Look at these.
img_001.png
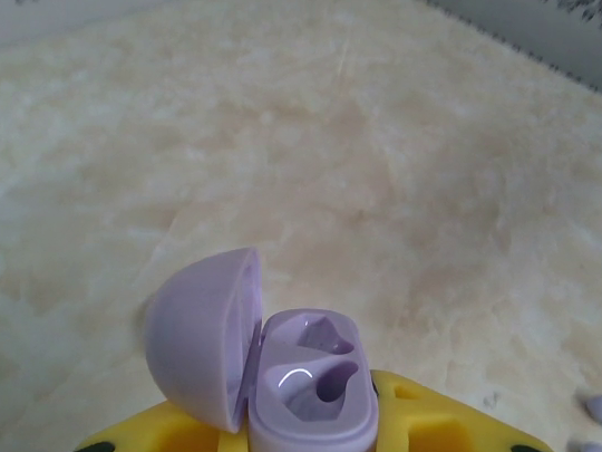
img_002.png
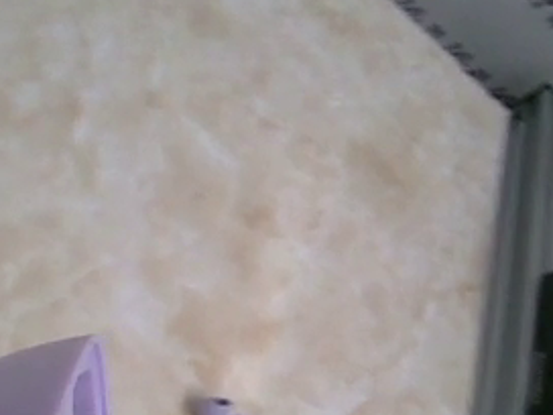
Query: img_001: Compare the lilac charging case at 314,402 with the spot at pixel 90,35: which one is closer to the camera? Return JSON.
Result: {"result": "lilac charging case at 314,402"}
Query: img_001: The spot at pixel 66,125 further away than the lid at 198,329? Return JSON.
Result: {"result": true}
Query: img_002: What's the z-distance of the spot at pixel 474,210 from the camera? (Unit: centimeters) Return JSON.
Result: {"result_cm": 58.1}
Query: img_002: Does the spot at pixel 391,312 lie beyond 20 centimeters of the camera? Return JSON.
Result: {"result": true}
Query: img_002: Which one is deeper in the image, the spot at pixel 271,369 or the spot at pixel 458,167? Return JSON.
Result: {"result": "spot at pixel 458,167"}
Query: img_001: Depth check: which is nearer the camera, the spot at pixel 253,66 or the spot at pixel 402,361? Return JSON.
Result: {"result": "spot at pixel 402,361"}
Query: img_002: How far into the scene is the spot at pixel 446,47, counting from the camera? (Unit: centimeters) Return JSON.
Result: {"result_cm": 74.4}
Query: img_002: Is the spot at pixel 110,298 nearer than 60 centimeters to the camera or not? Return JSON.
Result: {"result": true}
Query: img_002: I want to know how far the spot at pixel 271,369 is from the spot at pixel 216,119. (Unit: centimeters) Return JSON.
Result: {"result_cm": 14.5}
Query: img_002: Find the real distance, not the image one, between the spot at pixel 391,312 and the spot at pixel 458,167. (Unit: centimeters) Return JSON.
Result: {"result_cm": 16.1}
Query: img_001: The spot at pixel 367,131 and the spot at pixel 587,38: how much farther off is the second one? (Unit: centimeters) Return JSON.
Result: {"result_cm": 16.2}
